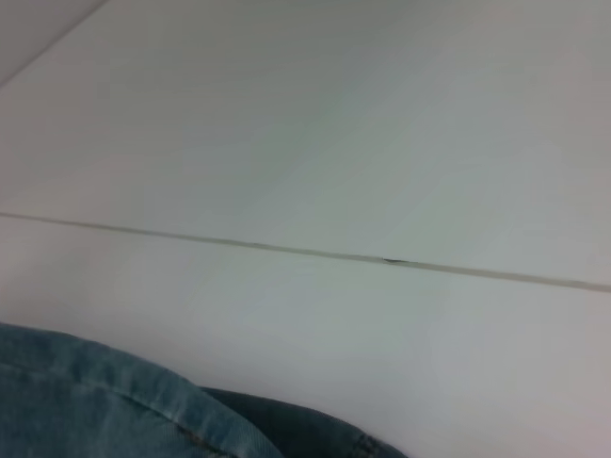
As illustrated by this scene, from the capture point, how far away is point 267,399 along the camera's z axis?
0.37 m

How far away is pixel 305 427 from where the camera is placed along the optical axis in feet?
1.13

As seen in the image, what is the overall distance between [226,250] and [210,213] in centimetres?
5.6

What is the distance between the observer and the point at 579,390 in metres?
0.33

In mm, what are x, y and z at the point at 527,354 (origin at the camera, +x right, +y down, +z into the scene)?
(121, 69, 351)

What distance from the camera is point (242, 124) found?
64.3 cm

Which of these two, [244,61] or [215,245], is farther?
[244,61]

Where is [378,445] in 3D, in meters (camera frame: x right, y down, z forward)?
(0.037, 0.110, 0.326)

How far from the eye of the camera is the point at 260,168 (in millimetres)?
573

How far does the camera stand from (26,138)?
2.561ft

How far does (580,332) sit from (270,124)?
366 millimetres

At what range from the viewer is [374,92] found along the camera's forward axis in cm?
60.8

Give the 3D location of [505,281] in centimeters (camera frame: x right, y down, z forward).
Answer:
(12.2, 3.2, 39.3)

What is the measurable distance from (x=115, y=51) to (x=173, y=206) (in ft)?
1.40

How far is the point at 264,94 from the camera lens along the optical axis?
2.213ft

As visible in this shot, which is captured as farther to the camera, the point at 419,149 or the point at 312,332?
the point at 419,149

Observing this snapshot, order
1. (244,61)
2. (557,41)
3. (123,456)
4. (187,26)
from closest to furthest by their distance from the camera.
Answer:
(123,456)
(557,41)
(244,61)
(187,26)

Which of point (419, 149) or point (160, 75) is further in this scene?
point (160, 75)

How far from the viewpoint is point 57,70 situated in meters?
0.92

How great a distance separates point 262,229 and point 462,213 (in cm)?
15.5

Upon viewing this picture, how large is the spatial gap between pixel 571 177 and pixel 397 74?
9.08 inches

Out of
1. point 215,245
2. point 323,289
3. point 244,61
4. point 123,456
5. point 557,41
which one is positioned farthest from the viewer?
point 244,61

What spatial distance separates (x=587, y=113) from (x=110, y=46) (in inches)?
26.69
